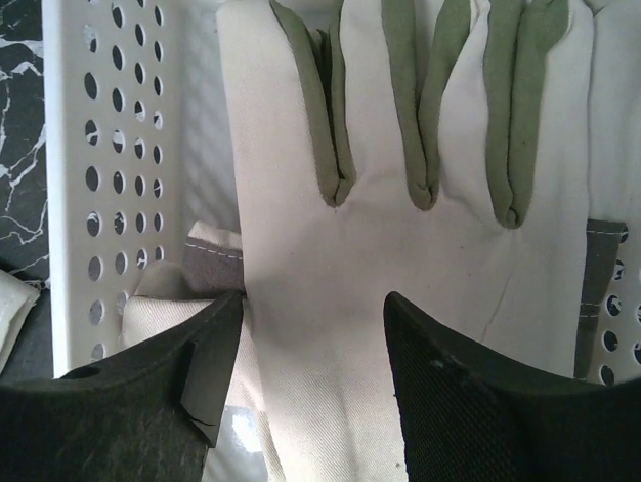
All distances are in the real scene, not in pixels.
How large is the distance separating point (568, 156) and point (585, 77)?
0.027 metres

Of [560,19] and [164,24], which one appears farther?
[164,24]

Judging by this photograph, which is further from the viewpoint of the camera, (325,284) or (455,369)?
(325,284)

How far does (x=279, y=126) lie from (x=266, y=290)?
0.186 feet

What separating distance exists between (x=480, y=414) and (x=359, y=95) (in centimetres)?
10.9

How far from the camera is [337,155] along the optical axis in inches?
5.57

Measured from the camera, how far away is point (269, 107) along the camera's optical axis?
0.140 m

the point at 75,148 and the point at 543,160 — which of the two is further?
the point at 543,160

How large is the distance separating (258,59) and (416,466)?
0.452ft

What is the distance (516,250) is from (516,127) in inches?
1.78

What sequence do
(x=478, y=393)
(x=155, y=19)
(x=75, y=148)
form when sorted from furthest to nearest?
(x=155, y=19)
(x=75, y=148)
(x=478, y=393)

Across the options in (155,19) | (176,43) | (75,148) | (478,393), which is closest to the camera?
(478,393)

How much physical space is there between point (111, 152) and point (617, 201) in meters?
0.189

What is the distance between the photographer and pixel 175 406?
80 millimetres

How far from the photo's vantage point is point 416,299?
15.1 centimetres

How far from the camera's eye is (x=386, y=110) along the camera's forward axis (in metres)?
0.140

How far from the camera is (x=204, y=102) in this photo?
0.648 ft

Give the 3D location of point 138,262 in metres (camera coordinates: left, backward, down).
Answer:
(0.074, -0.164, 0.009)

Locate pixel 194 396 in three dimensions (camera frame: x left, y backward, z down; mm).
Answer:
(29, -92, 36)

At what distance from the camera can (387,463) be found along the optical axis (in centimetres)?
16.5

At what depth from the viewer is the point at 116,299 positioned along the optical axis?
145 mm

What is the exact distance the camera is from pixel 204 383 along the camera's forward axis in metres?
0.099

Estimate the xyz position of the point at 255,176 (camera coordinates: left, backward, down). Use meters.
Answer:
(0.023, -0.141, -0.022)
